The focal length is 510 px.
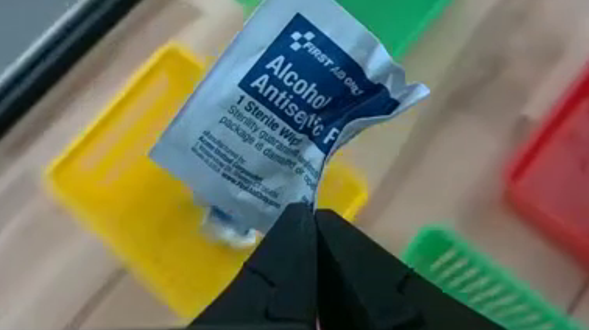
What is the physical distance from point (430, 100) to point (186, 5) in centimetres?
19.5

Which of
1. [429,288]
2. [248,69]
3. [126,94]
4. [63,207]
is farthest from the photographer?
[63,207]

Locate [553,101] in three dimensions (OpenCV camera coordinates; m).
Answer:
(0.171, -0.042, 0.338)

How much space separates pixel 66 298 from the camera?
1.047 feet

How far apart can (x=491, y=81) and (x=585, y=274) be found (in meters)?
0.13

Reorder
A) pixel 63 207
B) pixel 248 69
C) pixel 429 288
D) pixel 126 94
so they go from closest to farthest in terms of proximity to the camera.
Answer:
1. pixel 429 288
2. pixel 248 69
3. pixel 126 94
4. pixel 63 207

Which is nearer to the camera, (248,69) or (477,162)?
(248,69)

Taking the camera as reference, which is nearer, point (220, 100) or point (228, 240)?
point (220, 100)

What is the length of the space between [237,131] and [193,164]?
1.3cm

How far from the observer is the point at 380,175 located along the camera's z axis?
335 mm

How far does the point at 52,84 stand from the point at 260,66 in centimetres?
31.0

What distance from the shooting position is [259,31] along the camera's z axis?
10.6 centimetres

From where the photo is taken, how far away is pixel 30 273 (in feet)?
1.07

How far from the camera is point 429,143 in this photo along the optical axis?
0.34 m

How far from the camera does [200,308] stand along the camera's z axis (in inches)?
10.88

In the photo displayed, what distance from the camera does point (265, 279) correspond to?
7.3 cm

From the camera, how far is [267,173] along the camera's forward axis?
116 millimetres

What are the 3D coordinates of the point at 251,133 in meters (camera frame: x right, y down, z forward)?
(-0.010, -0.007, 0.112)

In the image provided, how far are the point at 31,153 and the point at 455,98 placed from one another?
0.30 metres

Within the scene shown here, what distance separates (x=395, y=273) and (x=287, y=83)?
50 millimetres

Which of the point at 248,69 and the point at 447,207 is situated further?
the point at 447,207

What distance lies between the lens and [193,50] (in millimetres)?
366

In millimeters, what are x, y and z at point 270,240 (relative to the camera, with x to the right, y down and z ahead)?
(-4, 13, 88)
